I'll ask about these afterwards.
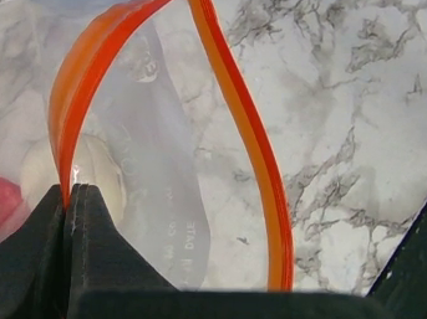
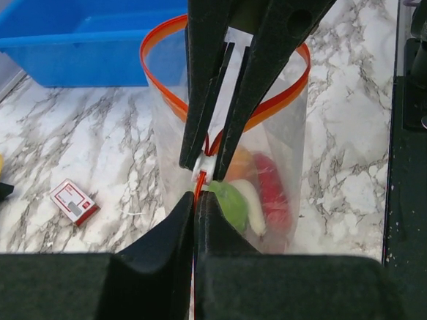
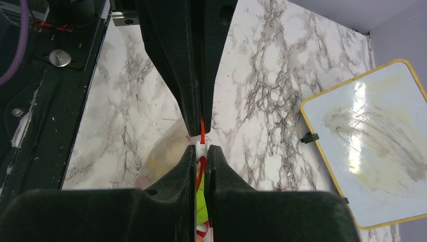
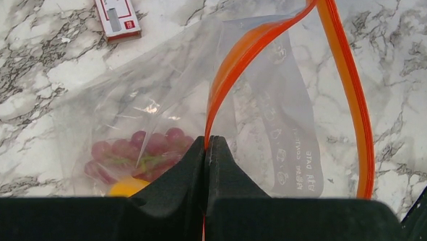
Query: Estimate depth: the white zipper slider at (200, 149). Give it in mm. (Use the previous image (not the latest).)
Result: 133mm
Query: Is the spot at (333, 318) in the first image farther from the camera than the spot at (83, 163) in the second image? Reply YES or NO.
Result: NO
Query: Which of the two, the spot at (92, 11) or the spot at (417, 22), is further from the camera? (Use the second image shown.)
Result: The spot at (92, 11)
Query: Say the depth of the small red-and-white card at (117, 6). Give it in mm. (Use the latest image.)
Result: 335mm
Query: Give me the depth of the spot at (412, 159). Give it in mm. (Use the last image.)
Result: 381mm
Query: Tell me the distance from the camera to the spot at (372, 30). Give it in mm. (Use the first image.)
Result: 513mm
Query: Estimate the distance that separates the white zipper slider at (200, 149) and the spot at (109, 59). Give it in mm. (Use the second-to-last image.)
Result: 324mm
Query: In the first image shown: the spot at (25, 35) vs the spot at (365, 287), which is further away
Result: The spot at (365, 287)
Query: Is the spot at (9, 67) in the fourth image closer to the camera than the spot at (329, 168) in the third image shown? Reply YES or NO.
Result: YES
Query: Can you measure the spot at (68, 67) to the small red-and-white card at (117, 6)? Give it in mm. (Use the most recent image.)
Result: 82mm
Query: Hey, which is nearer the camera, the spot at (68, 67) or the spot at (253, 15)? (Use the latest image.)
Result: The spot at (68, 67)
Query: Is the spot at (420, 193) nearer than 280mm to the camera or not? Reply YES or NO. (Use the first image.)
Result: NO
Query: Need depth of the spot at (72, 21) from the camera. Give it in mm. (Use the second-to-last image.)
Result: 349mm
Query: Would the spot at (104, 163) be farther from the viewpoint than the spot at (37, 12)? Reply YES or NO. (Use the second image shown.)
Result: NO
